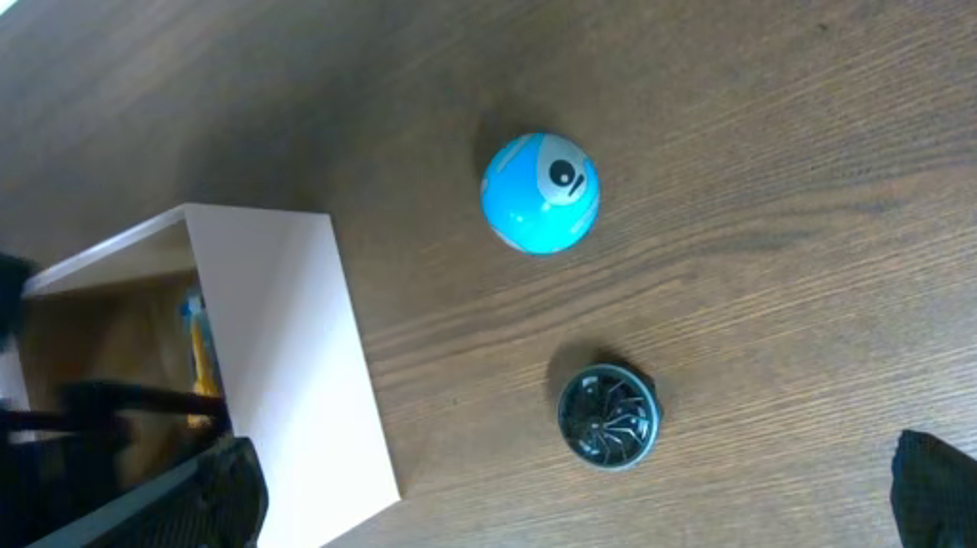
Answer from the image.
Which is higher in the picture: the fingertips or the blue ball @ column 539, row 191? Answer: the blue ball @ column 539, row 191
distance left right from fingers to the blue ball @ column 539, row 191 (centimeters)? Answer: left: 1.2 cm
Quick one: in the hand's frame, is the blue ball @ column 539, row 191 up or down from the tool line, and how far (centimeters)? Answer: down: 2.6 cm
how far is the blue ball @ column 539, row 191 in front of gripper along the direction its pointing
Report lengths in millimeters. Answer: 201 mm
